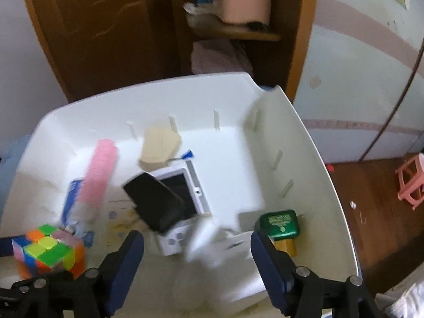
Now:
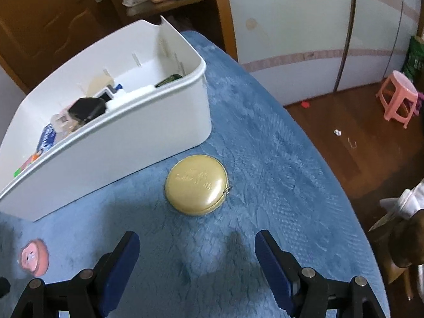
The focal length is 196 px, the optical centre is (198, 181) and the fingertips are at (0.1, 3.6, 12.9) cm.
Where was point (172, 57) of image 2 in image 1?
[264, 137]
